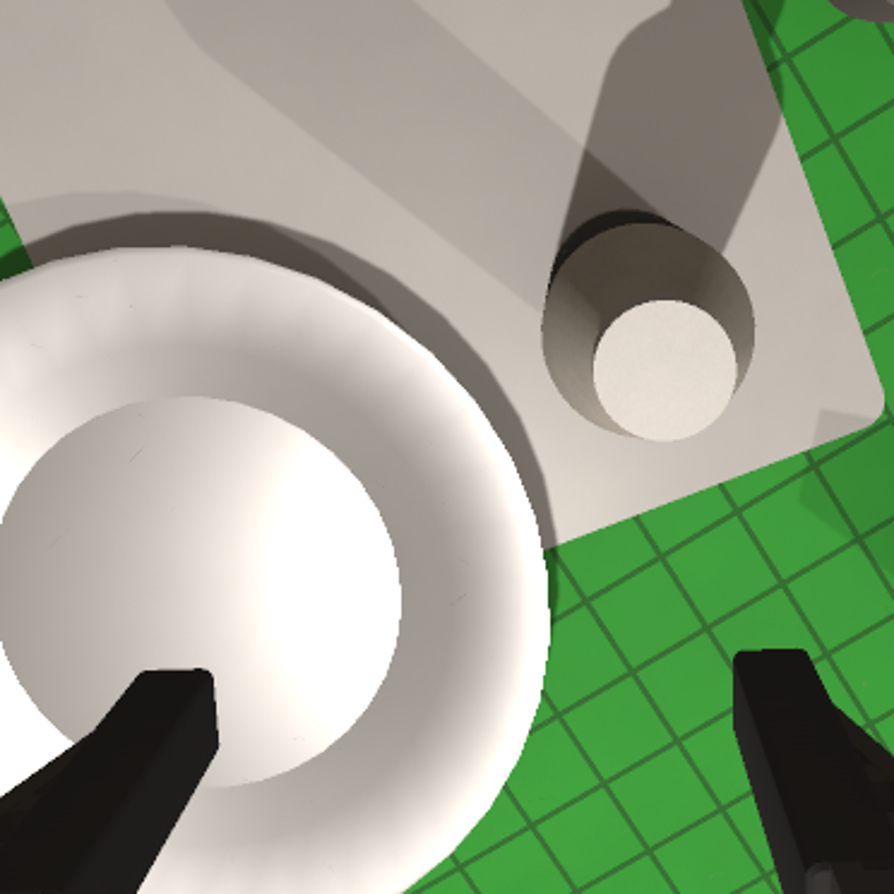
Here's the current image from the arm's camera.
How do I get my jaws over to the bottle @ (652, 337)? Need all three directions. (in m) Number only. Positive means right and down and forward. (0.03, -0.03, 0.10)
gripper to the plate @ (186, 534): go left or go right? left
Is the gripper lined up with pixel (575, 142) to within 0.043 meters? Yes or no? no
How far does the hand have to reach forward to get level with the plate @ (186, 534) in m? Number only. 0.26
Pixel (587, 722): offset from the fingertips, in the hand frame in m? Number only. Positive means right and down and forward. (0.02, 0.15, 0.26)
